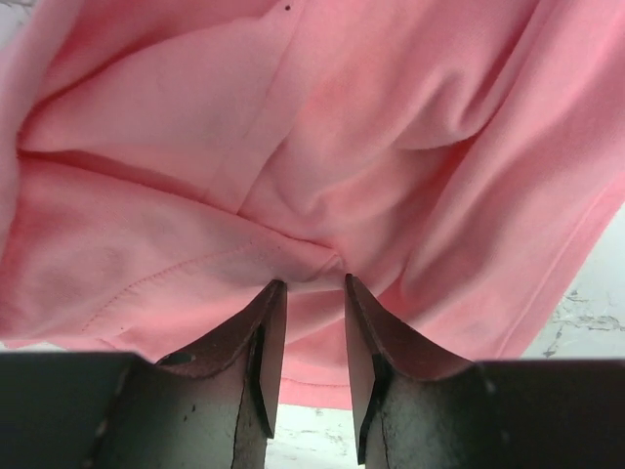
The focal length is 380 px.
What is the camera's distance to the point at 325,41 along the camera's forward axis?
0.087m

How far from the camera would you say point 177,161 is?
0.118m

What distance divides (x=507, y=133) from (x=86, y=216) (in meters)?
0.124

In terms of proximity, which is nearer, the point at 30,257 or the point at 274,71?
the point at 274,71

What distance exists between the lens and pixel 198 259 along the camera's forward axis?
14.3cm

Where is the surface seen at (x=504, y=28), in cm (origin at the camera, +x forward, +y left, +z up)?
(7.9, -3.9, 4.3)

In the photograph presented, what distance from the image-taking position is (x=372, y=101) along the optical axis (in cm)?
9.7

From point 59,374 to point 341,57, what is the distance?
0.279ft

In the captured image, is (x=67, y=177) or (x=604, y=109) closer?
(x=604, y=109)

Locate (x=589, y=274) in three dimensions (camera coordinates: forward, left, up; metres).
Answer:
(0.158, -0.113, -0.016)

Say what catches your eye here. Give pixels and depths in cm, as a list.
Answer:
- pink cloth [293,117]: 10.1 cm

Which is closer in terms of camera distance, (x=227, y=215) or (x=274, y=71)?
(x=274, y=71)

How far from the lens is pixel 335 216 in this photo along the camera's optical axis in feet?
0.430

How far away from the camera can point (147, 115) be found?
10.2 centimetres

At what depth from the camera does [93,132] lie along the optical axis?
0.106 meters

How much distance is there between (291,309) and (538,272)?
10.3cm

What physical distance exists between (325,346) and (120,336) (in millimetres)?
94

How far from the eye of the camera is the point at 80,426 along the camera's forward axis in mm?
30
